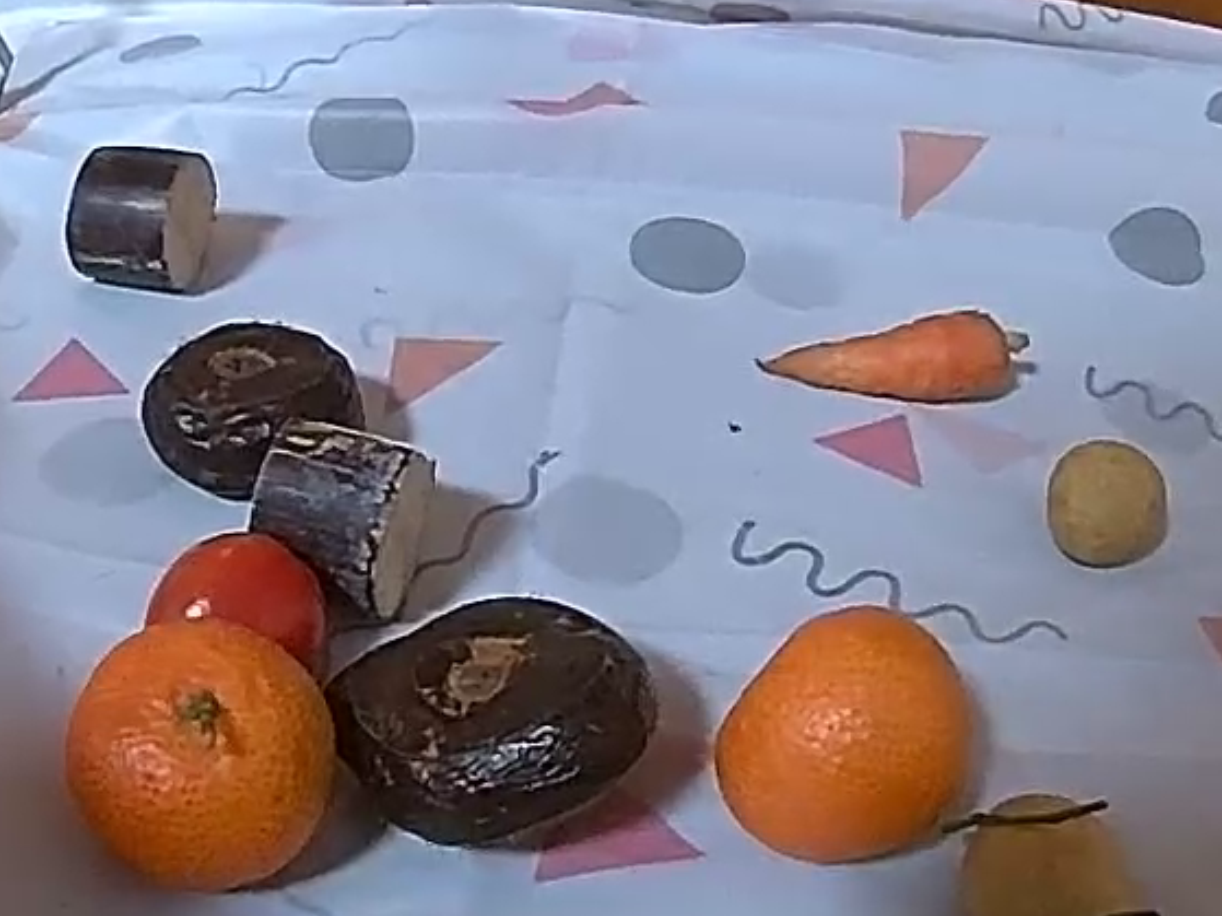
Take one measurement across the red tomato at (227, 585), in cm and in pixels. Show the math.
Real span ≈ 2.7 cm
Opposite edges: (170, 570), (326, 612)
Apparent span = √((326 - 170)² + (612 - 570)²) = 162 px
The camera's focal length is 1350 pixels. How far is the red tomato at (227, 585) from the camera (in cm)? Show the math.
Distance = focal length × real span / apparent span = 1350 × 2.7 / 162 = 22.5 cm
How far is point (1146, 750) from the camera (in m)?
0.220
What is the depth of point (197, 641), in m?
0.189
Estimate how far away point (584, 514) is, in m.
0.273
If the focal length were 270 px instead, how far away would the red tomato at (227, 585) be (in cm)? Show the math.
Distance = focal length × real span / apparent span = 270 × 2.7 / 162 = 4.5 cm
